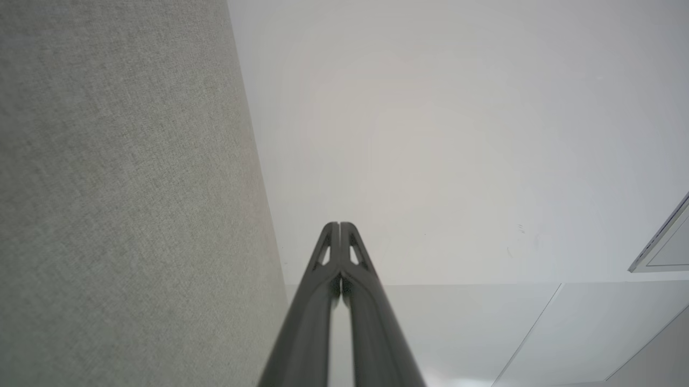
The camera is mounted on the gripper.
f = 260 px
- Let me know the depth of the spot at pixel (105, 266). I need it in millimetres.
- Its depth is about 130 mm.
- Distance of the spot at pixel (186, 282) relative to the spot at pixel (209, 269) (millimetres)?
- Roughly 27 mm.
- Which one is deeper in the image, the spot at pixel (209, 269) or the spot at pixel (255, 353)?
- The spot at pixel (255, 353) sits farther back.
